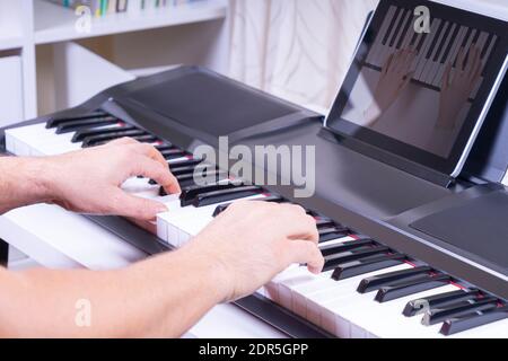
Input: How wide is the black piano key near (458, 310), so I know how far to open the claw? Report lengths in centimeters. No need to be exact. Return JSON.
Output: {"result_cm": 1}
Input: what depth is the black piano key near (458, 310) at
Report lengths in centimeters. No need to be exact. Return JSON.
Output: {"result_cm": 127}
